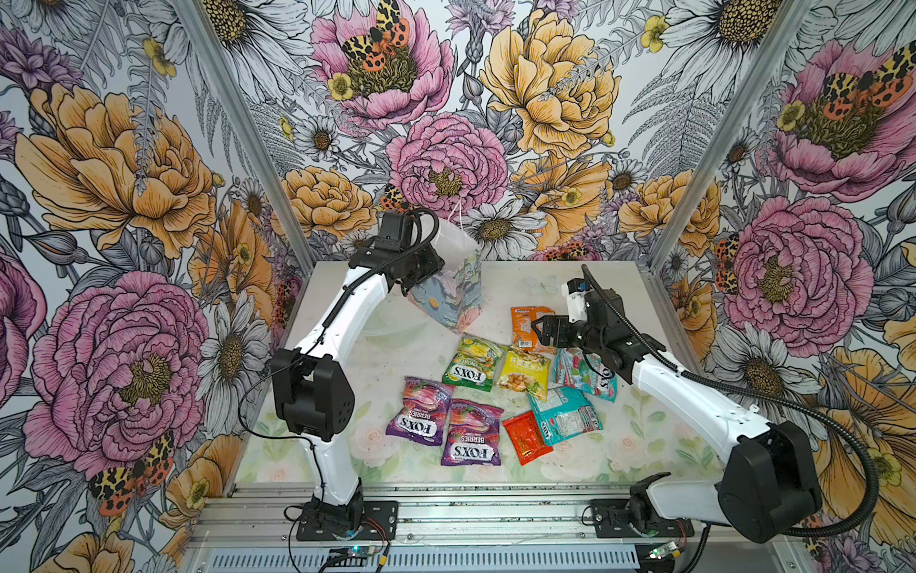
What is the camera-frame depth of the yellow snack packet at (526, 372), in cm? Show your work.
Edges: (503, 364), (548, 380)
Physical size ~ 12.3 cm
Size in the image = sqrt((548 - 503)**2 + (380 - 364)**2) = 48 px
Focal length ~ 360 px
Depth = focal length * physical size / size in the image = 360 * 12.3 / 48 = 92.2 cm
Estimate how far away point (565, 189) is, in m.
1.061
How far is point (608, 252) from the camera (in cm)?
126.2
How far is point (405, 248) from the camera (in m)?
0.705
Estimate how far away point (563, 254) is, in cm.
125.9
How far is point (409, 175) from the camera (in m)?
1.024
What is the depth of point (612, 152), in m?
0.975
